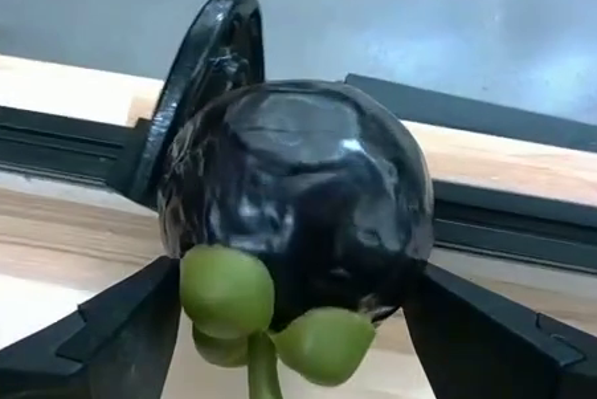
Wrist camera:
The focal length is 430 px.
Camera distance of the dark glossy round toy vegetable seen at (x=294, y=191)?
About 3.3 inches.

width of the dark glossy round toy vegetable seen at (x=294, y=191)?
About 2.4 inches.

